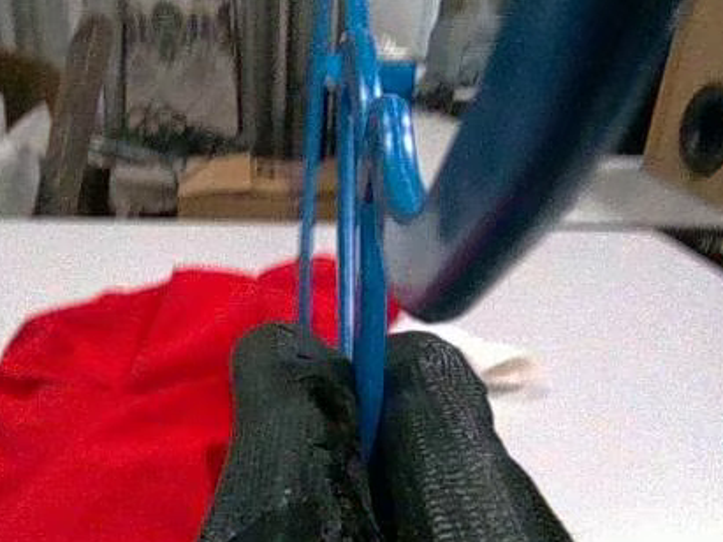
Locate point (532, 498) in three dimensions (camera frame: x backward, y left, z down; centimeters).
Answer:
(-6.6, -1.6, 2.1)

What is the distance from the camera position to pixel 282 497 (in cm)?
6.0

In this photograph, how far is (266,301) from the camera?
37.6 centimetres

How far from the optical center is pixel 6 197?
1260mm

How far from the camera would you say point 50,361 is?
0.355m

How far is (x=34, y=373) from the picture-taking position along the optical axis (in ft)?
1.035

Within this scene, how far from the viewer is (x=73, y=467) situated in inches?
10.11

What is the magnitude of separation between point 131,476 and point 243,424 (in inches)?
7.98

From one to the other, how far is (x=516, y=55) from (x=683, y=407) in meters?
0.456

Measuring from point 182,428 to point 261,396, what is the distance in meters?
0.225

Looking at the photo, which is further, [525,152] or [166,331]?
[166,331]

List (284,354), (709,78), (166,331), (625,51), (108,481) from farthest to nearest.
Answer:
(709,78)
(166,331)
(108,481)
(284,354)
(625,51)

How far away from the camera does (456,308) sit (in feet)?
0.204

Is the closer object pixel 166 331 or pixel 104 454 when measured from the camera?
pixel 104 454

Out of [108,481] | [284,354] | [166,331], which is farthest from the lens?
[166,331]

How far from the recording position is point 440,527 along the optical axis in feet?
0.201

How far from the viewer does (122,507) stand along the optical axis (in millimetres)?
240

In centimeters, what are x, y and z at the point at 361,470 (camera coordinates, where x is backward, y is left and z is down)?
(-6.8, 0.0, 1.9)

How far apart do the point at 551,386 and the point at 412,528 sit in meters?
0.426

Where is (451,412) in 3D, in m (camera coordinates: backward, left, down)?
(-0.075, -0.009, 0.015)

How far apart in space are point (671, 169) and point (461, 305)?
3.400 feet

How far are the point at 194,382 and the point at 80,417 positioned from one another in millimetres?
54

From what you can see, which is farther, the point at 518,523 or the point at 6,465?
the point at 6,465
